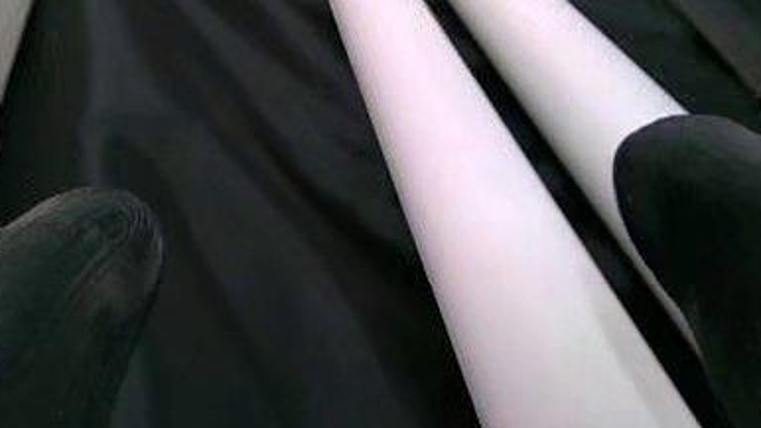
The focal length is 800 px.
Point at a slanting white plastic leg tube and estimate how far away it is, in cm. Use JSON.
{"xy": [578, 85], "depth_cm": 21.9}
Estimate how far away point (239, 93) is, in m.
0.278
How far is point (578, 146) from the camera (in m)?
0.207
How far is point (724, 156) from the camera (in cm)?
8.2
